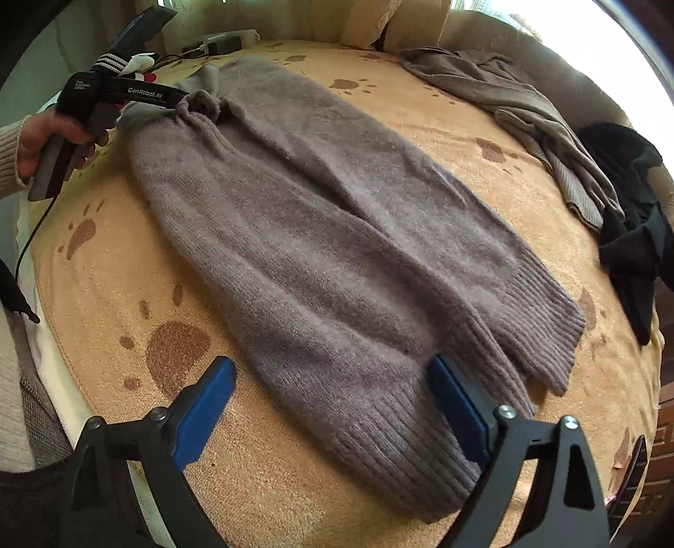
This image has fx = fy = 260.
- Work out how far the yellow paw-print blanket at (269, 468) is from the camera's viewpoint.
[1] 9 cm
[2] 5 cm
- 1
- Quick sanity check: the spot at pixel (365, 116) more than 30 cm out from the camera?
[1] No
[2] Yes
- 1
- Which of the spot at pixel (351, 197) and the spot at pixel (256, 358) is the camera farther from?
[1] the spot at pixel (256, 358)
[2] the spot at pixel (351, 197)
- 2
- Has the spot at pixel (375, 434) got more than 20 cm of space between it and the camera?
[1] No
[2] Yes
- 1
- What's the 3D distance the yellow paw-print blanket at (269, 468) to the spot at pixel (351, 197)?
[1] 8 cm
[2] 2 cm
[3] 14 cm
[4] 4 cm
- 3
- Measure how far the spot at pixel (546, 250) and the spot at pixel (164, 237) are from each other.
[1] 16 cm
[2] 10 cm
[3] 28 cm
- 3
